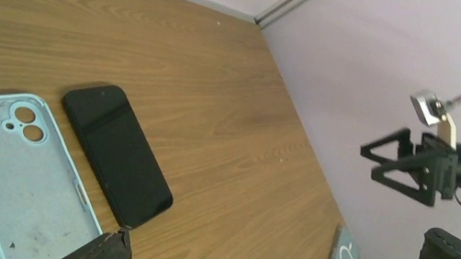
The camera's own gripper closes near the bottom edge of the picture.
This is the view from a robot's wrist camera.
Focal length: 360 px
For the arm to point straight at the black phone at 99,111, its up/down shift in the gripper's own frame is 0.073 m down.
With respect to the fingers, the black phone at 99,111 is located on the left.
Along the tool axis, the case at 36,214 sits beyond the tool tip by 0.151 m.
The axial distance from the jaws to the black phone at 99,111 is 0.263 m.
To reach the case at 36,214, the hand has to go left.
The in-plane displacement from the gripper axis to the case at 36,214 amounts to 0.184 m left and 0.112 m down.
